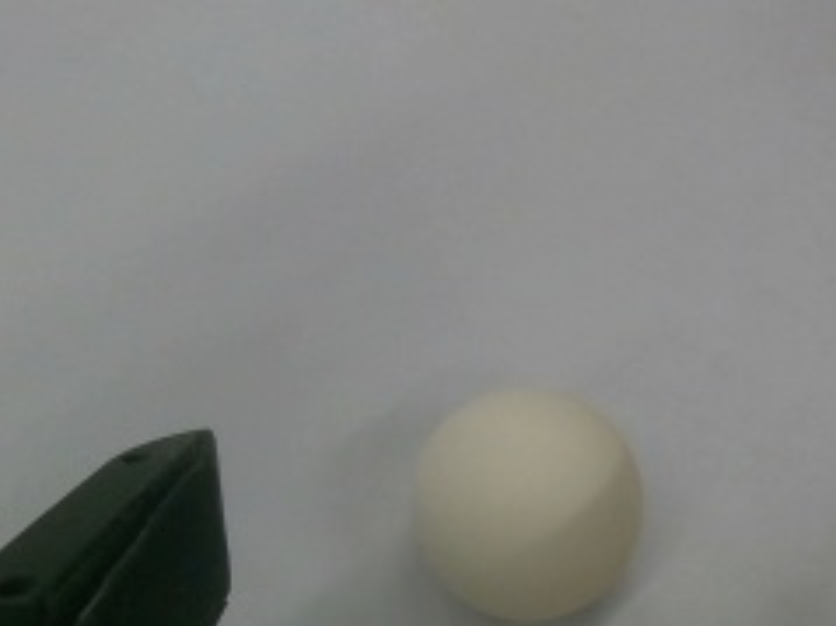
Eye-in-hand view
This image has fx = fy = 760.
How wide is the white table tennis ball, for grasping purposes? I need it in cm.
Best guess: 3.6 centimetres.

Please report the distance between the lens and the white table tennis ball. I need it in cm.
It's 11.6 centimetres away.

